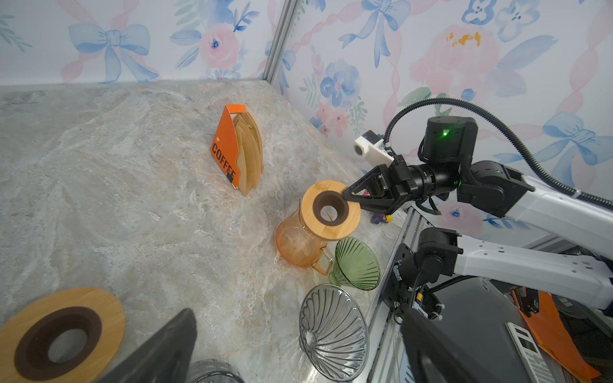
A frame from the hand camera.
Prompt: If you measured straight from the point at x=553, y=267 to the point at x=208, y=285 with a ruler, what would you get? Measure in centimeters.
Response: 54.7 cm

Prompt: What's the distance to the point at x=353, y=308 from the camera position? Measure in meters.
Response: 0.331 m

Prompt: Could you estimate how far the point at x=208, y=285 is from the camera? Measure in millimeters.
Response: 332 mm

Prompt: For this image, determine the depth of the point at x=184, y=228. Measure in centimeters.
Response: 36.8 cm

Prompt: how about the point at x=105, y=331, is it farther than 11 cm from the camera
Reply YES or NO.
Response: YES

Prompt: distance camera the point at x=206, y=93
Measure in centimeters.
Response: 62.3 cm

